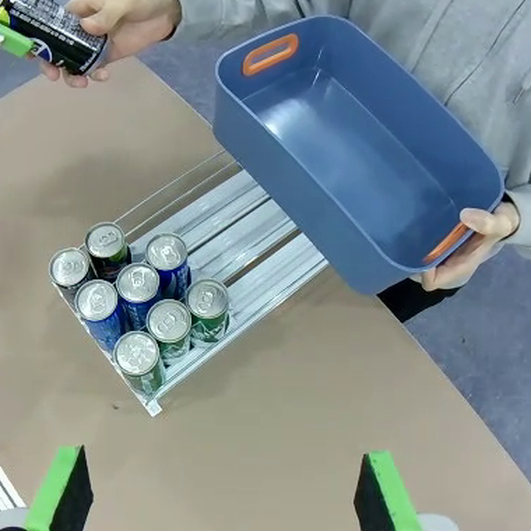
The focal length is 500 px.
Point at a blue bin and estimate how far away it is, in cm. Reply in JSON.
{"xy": [359, 154], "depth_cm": 54.0}
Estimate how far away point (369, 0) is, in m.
0.511
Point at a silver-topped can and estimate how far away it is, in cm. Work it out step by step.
Position in the image: (169, 316)
Opposite edges: (156, 337), (191, 320)
Size in pixels = √((191 - 156)² + (337 - 320)²) = 39 px
Physical size ≈ 4.5 cm
Depth = focal length · physical size / size in pixels = 500 · 4.5 / 39 = 57.7 cm
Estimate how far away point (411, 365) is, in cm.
71.5
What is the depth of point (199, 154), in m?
0.818
